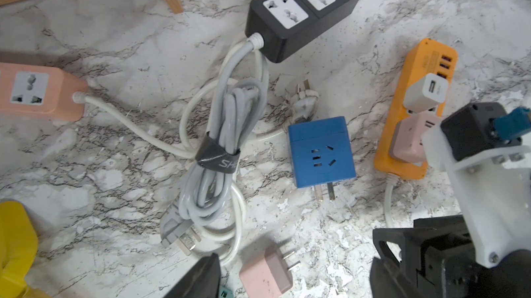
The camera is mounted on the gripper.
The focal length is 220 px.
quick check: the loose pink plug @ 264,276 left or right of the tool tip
Left.
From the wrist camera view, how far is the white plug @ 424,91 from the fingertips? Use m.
About 0.220 metres.
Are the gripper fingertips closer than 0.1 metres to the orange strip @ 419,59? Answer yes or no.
No.
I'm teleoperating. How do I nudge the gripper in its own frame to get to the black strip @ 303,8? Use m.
Right: 0.011 metres / up: 0.100 metres / forward: 0.196 metres.
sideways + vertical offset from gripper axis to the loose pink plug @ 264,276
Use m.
Left: 0.030 metres / down: 0.133 metres.
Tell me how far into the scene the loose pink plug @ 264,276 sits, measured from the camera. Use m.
About 0.232 metres.
